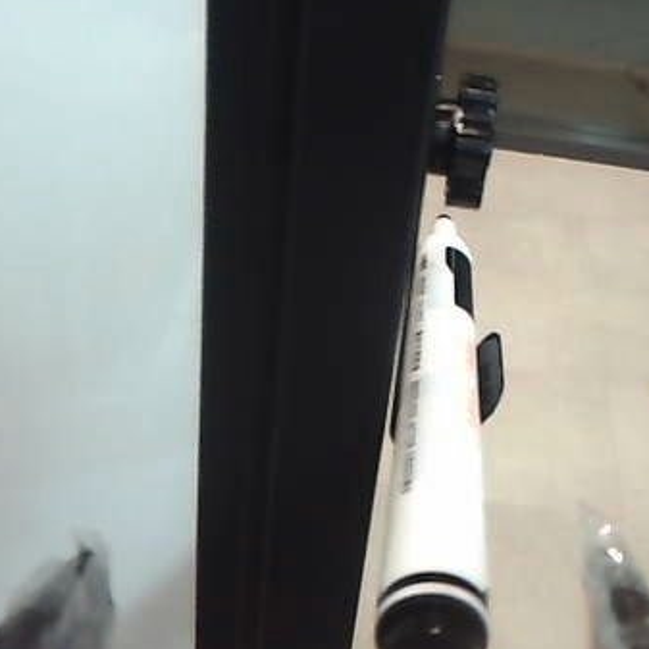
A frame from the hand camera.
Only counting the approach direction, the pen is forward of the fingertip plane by 1.4 inches.
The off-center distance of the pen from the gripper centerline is 0.4 inches to the right.
